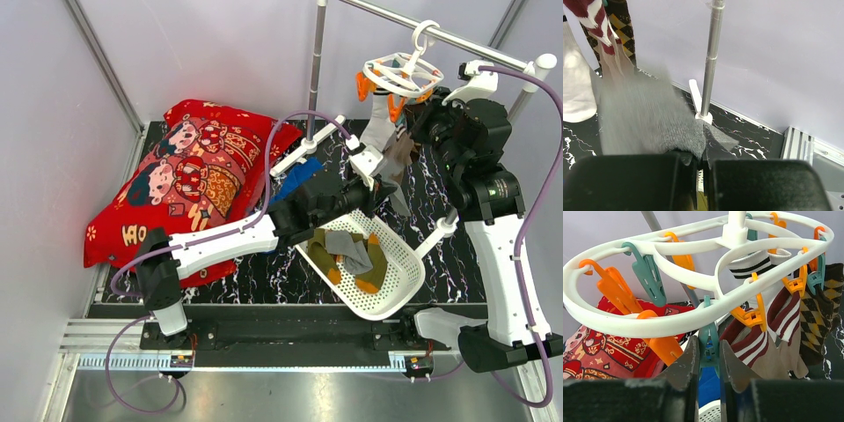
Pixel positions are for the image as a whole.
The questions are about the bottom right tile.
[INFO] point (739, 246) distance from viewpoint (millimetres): 190
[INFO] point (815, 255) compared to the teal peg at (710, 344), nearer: teal peg at (710, 344)
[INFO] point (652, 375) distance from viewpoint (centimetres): 66.3
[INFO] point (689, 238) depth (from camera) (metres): 0.584
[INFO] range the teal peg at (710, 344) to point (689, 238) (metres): 0.509
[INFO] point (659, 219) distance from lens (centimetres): 54.6
